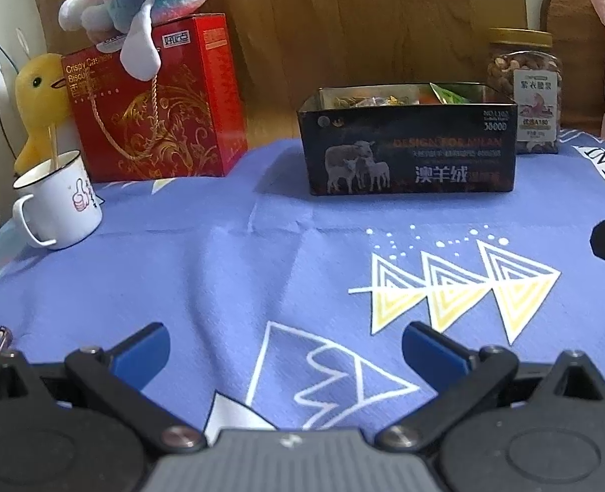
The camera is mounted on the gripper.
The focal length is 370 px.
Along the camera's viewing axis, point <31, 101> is 40 cm out.
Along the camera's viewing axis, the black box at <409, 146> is 30 cm out.
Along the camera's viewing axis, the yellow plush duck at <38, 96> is 40 cm out.
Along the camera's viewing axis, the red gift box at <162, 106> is 40 cm out.
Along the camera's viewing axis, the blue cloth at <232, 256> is 28 cm out.
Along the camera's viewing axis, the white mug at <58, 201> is 32 cm out.
